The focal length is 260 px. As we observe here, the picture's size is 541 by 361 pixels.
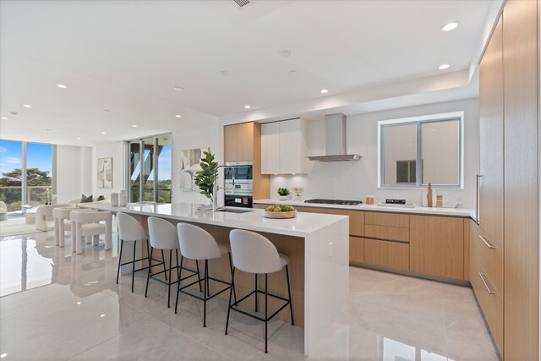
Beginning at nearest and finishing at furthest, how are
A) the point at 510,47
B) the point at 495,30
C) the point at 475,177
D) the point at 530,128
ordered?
the point at 530,128, the point at 510,47, the point at 495,30, the point at 475,177

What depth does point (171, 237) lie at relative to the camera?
2676 mm

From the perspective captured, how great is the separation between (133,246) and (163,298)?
117 cm

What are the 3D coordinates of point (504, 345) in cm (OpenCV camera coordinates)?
(154, 109, 172)

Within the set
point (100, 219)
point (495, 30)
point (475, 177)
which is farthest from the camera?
point (100, 219)

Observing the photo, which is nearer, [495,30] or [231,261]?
[495,30]

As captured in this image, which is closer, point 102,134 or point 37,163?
point 102,134

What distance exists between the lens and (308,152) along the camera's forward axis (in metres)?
4.93

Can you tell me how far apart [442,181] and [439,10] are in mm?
2584

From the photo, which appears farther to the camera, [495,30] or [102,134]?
[102,134]

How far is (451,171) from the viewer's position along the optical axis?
381 centimetres

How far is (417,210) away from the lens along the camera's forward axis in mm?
3420

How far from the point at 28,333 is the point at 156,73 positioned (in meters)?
2.87

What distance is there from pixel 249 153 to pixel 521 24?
13.2 feet

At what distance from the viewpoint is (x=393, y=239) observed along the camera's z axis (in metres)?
3.56

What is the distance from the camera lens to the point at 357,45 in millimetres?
2580

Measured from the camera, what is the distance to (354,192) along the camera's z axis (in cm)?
451

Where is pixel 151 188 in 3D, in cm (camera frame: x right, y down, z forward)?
(-366, 23, 803)

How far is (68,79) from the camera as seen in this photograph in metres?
3.48

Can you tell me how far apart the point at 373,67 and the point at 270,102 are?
6.08 ft

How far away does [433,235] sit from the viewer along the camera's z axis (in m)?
3.28

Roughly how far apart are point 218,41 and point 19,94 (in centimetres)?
380

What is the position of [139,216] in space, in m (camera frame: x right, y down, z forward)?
(-1.89, 0.51, 3.76)
